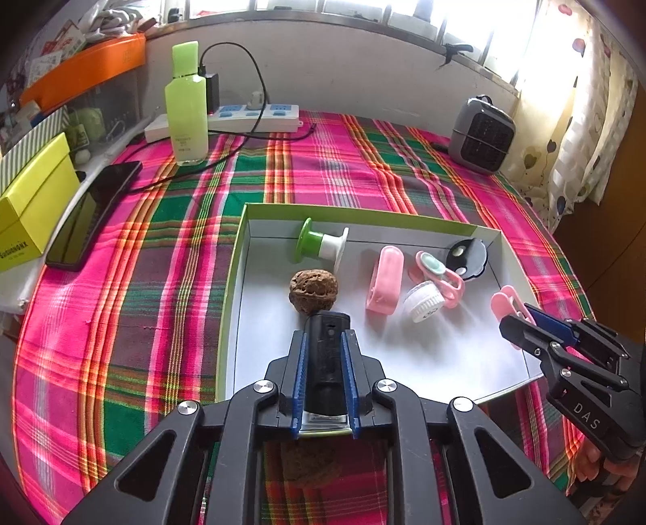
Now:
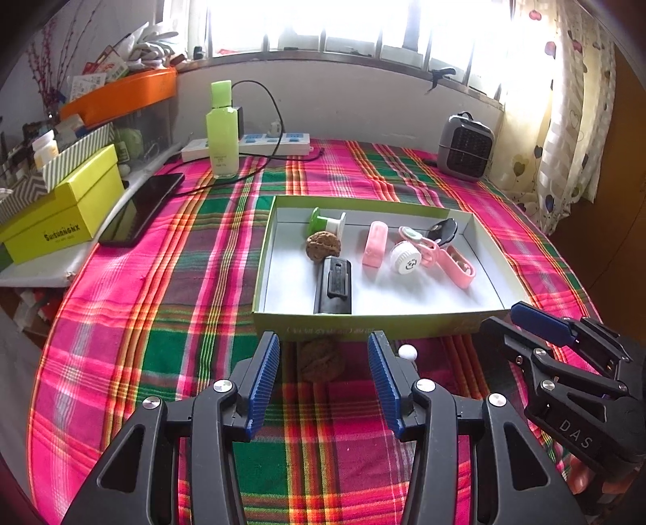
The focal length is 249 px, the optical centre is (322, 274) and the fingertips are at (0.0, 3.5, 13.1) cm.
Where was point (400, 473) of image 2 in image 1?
out of view
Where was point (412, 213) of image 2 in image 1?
[431, 229]
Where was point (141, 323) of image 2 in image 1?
[92, 389]
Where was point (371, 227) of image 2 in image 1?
[382, 256]
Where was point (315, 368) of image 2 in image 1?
[305, 482]
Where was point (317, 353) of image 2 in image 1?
[307, 466]
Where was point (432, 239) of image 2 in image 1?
[455, 270]
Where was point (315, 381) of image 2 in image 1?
[305, 487]
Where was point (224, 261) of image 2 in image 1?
[180, 303]
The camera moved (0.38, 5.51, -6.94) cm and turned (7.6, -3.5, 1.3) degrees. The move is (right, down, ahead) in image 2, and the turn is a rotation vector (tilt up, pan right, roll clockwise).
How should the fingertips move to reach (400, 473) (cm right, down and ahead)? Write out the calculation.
Match in image 1: out of view, so can't triangulate
Depth ≈ 11.5 cm
Right of the camera ≈ 4.9 cm
Down from the camera ≈ 12.6 cm
Offset = (right, down, depth) - fingertips = (4.9, 12.6, 11.5) - (0.0, 3.5, 13.1) = (4.9, 9.1, -1.6) cm
Between the fingers? no
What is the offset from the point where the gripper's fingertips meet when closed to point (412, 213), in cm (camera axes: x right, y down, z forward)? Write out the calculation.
Match in image 1: (431, 229)
Lens distortion: small
With the camera's turn undone = (431, 229) rotated by (-7.6, 3.5, -1.3) degrees = (447, 259)
Shift in y = 259 - 213 = 46 px
Pixels from centre = 259 - 274 = -15 px
Depth = (focal length * move down - pixels from centre * move ahead) / shift = (249 * 5.51 - (-15) * (-6.94)) / 46 = (1371.99 - 104.1) / 46 = 1267.89 / 46 = 27.6 cm
Right of the camera ≈ 10.7 cm
Down from the camera ≈ -7.2 cm
Offset = (right, down, depth) - fingertips = (10.7, -7.2, 27.6) - (0.0, 3.5, 13.1) = (10.7, -10.7, 14.5) cm
Between the fingers? no
